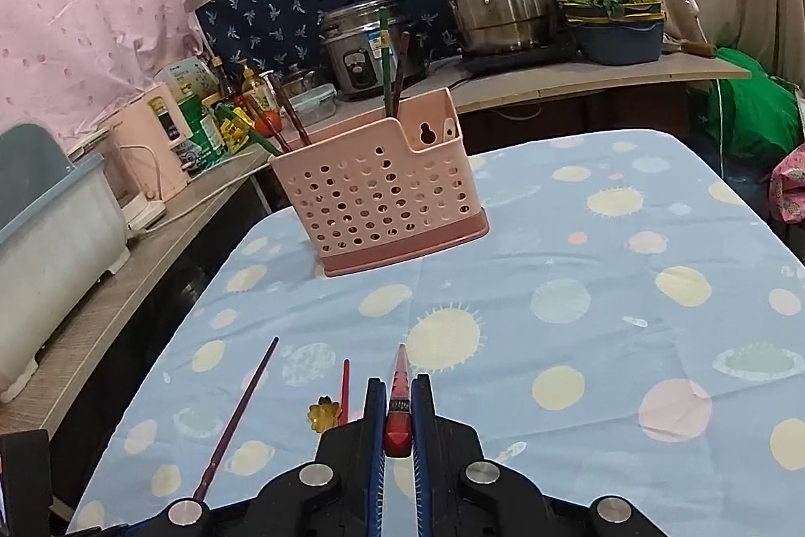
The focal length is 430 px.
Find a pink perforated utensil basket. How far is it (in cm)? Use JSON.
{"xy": [380, 190], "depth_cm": 39.8}
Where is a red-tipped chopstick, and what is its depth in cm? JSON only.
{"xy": [240, 409], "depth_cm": 34.1}
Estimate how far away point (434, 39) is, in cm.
119.7
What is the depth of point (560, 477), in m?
0.210
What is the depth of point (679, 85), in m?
0.718
